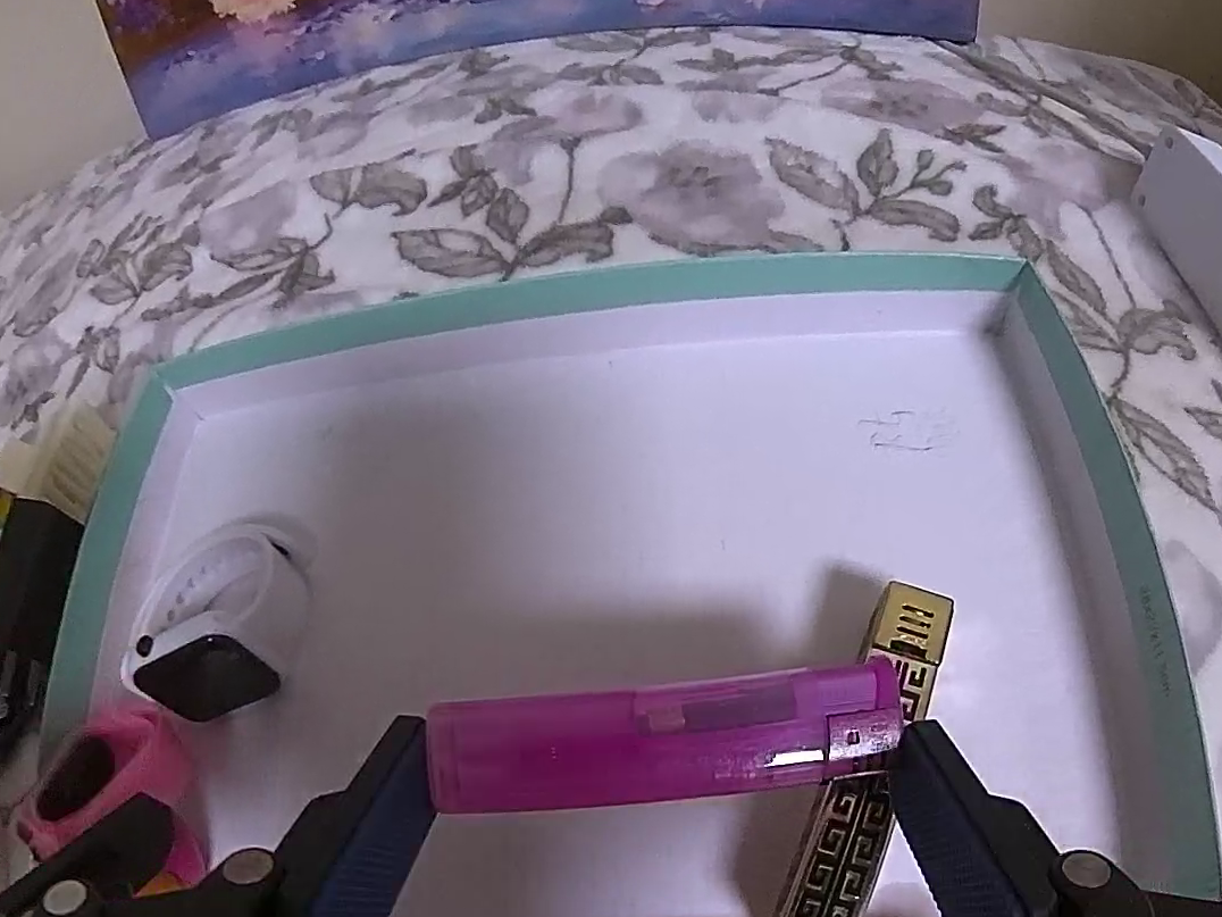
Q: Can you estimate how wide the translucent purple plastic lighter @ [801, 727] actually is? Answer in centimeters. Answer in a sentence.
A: The physical width of the translucent purple plastic lighter @ [801, 727] comes out to 1.8cm.
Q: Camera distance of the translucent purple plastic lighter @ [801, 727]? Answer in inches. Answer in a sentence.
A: In camera coordinates, the translucent purple plastic lighter @ [801, 727] has a depth of 4.2in.
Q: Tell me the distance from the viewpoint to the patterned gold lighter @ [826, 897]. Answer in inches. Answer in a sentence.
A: From the viewpoint of this photo, the patterned gold lighter @ [826, 897] is 4.5in away.
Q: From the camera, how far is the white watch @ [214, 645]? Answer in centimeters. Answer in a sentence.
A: The z-distance from the camera to the white watch @ [214, 645] is 14.1cm.
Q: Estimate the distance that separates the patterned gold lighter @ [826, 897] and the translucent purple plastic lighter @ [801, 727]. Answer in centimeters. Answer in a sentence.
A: The 3D distance between the patterned gold lighter @ [826, 897] and the translucent purple plastic lighter @ [801, 727] comes to 3.8cm.
